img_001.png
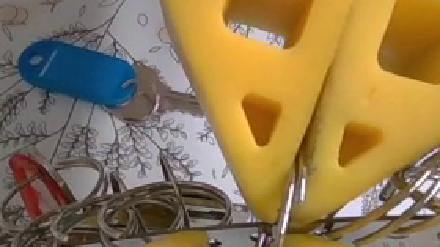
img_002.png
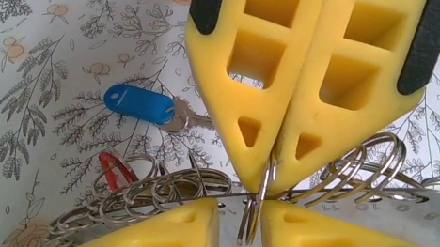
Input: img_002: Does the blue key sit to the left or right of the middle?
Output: left
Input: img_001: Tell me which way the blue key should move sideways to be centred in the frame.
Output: right
